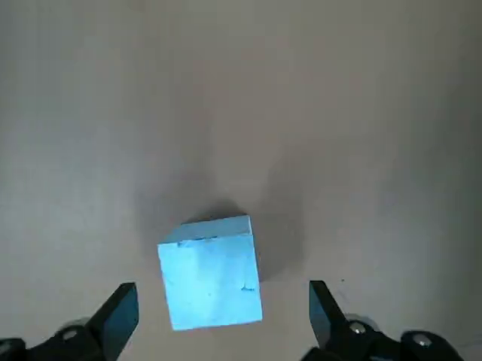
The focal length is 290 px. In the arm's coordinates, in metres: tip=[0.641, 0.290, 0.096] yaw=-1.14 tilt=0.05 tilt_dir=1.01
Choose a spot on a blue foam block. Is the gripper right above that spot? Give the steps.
Blue foam block: at (211, 272)
Where the gripper would land: (230, 262)
Error right in the image ~ -0.013 m
Error up in the image ~ -0.007 m
Image right, in the arm's axes = (cos(yaw), sin(yaw)) = (cos(-1.14), sin(-1.14)) = (0.418, -0.909)
Image up, in the arm's axes = (-sin(yaw), cos(yaw)) = (0.909, 0.418)
Move = error right * image right + error up * image up = -0.013 * (0.418, -0.909) + (-0.007) * (0.909, 0.418) = (-0.012, 0.009) m
New position = tip + move = (0.641, 0.290) + (-0.012, 0.009) = (0.629, 0.299) m
Distance to move = sqrt((-0.012)**2 + 0.009**2) = 0.015 m
Lined up (within 0.02 m)? 0.015 < 0.02, so yes
